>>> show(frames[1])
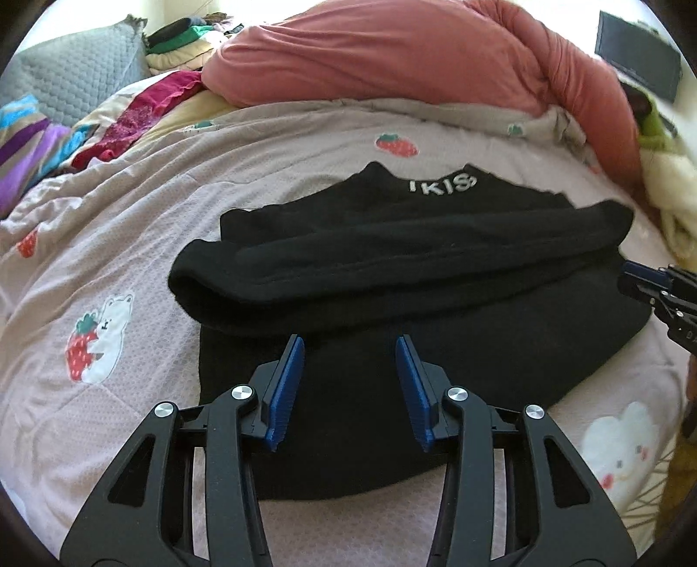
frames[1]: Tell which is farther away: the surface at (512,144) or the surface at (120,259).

That's the surface at (512,144).

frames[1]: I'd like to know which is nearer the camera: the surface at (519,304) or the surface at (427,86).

The surface at (519,304), it seems.

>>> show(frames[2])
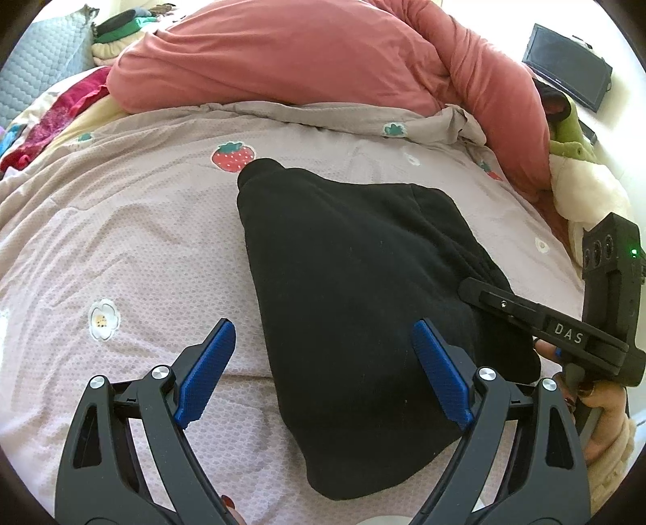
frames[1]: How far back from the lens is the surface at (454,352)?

135 mm.

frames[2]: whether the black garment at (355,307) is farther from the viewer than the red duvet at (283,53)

nope

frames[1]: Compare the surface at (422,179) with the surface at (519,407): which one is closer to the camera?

The closer one is the surface at (519,407).

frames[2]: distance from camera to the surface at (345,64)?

It's roughly 313 mm from the lens.

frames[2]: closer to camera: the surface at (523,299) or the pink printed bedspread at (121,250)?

I'd say the surface at (523,299).

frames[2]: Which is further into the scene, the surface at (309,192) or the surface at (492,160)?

The surface at (492,160), by depth.

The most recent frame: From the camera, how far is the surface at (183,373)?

The depth is 70 mm.

